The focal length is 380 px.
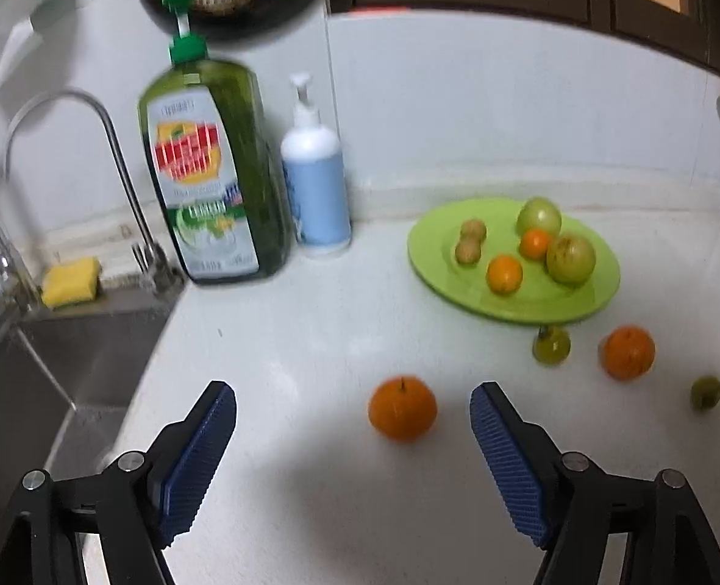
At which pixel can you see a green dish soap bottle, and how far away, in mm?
[211, 180], 293 mm

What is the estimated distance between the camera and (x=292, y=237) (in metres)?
0.431

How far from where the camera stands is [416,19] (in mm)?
320

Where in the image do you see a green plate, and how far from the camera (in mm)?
(598,292), 286 mm

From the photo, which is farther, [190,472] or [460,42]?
[460,42]

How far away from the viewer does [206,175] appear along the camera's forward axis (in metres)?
0.290

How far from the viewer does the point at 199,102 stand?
25.3cm

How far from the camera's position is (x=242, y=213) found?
31.8cm

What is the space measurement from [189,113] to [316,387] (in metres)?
0.238

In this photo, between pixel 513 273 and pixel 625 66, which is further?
pixel 625 66

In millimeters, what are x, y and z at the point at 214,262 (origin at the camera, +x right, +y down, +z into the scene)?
(-142, -29, 344)

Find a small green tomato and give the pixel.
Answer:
(705, 393)

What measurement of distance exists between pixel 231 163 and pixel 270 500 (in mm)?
258

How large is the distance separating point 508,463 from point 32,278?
677mm

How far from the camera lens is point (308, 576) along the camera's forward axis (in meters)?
0.153

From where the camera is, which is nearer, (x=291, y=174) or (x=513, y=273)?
(x=513, y=273)

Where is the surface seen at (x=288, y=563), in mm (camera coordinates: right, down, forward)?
(-37, 145, 159)

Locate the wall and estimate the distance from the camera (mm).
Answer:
(296, 47), 335 mm

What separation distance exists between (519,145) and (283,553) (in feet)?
1.554

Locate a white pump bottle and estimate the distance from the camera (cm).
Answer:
(316, 180), 33.6 cm

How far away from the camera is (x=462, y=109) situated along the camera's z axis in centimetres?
38.6

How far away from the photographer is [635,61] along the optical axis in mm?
326
